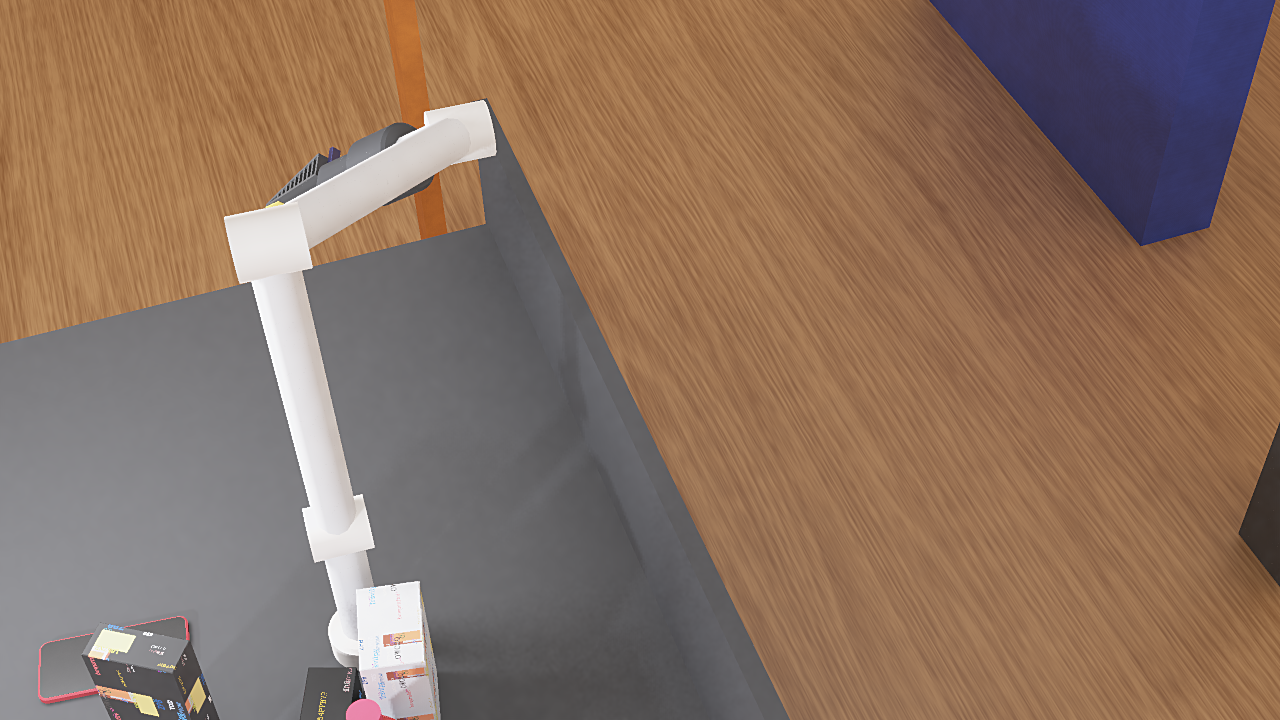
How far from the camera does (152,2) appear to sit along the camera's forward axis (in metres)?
3.591

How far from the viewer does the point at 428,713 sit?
1550mm

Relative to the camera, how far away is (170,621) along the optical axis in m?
1.702

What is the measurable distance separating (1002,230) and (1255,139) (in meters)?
0.575

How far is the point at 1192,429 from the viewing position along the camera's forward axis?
8.736 ft

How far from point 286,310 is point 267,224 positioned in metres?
0.082

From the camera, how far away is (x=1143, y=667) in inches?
92.60

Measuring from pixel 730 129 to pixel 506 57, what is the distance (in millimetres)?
516

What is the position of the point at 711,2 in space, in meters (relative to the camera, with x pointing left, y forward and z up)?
(-0.152, 3.540, 0.760)

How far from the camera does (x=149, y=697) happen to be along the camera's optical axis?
1.489 meters

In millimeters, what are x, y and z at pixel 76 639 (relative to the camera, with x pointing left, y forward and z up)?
(572, 1689, -284)

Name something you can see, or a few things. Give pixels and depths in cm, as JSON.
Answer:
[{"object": "box", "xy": [397, 652], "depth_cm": 149.8}]

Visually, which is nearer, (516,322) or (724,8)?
(516,322)

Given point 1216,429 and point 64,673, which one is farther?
point 1216,429

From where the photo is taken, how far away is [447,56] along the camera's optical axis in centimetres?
342.5

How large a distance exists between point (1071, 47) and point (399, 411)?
1.651 m

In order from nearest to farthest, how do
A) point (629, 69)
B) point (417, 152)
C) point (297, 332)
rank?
point (297, 332)
point (417, 152)
point (629, 69)

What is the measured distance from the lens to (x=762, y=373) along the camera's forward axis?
2772 millimetres
